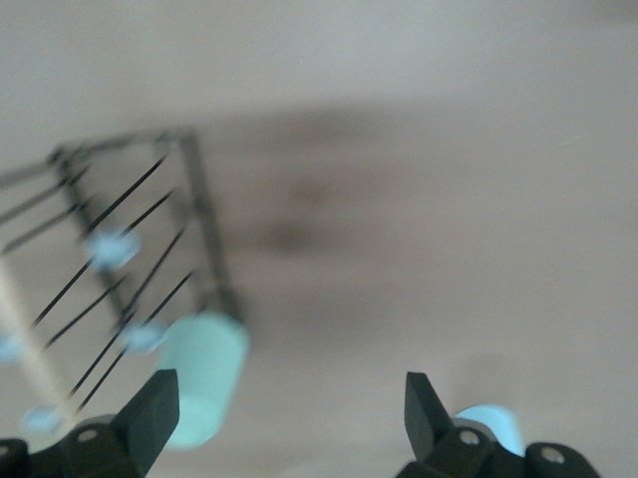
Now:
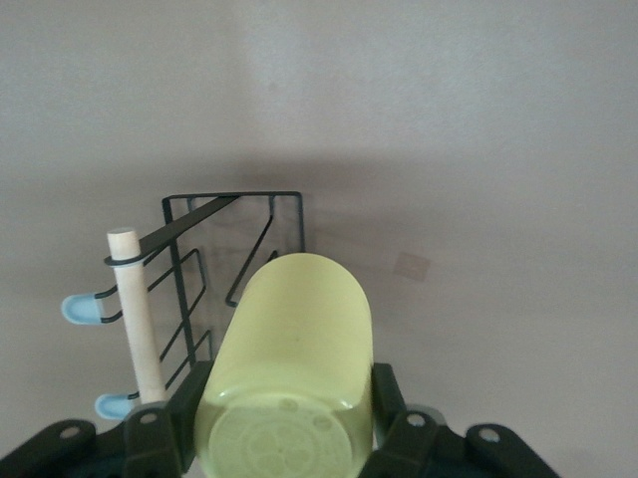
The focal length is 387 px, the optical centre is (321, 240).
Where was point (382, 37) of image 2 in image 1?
out of view
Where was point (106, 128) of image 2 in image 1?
out of view
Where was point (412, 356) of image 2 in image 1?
[319, 285]
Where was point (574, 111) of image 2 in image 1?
[436, 24]
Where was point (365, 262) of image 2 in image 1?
[259, 199]
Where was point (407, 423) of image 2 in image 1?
on the gripper
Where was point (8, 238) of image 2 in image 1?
out of view
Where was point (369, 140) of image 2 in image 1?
[240, 74]
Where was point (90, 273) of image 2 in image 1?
out of view
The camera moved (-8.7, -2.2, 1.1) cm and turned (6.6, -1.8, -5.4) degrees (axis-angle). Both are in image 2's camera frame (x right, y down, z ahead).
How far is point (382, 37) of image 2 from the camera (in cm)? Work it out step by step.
Match in image 1: out of view, so can't triangulate
Estimated depth ≈ 30.5 cm
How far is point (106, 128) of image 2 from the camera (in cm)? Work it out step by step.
Match in image 1: out of view, so can't triangulate
Estimated depth ≈ 35.2 cm
